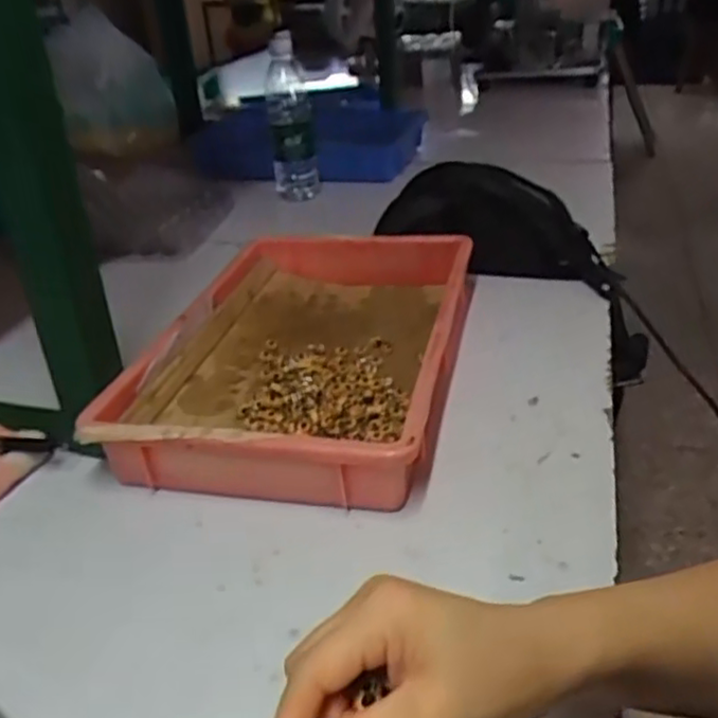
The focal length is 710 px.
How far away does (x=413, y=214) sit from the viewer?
0.78m

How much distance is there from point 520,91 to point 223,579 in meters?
1.54

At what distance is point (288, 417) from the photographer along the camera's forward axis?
21.93 inches

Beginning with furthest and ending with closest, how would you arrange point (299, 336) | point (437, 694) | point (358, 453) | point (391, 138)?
point (391, 138)
point (299, 336)
point (358, 453)
point (437, 694)

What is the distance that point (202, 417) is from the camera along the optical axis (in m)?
0.58

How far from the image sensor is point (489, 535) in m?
0.46

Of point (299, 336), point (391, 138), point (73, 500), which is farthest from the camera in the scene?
point (391, 138)

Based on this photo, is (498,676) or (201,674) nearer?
(498,676)

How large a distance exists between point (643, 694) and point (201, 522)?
11.58 inches

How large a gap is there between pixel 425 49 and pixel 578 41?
1.376 ft

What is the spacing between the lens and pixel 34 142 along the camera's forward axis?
446mm

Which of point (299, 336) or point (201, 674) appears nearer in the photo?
point (201, 674)

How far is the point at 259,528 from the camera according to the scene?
0.48 metres

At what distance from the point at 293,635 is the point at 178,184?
1024 mm

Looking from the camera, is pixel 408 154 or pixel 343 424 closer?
pixel 343 424

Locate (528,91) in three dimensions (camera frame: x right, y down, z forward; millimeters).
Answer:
(405, -637, 1694)

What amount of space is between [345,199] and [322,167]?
77 millimetres

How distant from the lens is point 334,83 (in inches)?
82.89

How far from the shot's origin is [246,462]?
19.42 inches

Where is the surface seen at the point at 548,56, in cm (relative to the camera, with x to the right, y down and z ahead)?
(47.0, -75.1, 176.7)

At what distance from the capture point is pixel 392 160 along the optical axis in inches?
47.88

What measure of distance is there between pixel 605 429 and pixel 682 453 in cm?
128.3

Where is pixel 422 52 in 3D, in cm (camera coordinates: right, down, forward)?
(17.5, -85.3, 198.0)
